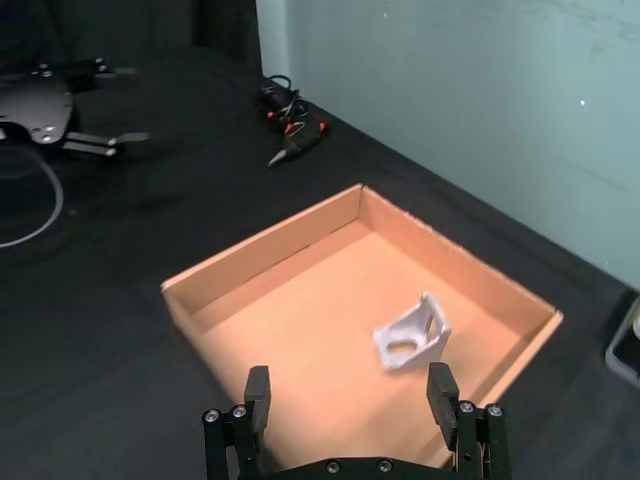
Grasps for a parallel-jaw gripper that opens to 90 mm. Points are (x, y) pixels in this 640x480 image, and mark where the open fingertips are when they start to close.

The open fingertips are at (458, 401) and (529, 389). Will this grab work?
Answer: No

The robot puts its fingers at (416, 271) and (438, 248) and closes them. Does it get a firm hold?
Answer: Yes

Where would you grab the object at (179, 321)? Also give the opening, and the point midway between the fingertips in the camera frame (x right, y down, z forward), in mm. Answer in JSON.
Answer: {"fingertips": [[462, 366], [530, 426]], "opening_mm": 53, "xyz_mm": [116, 102, 258]}

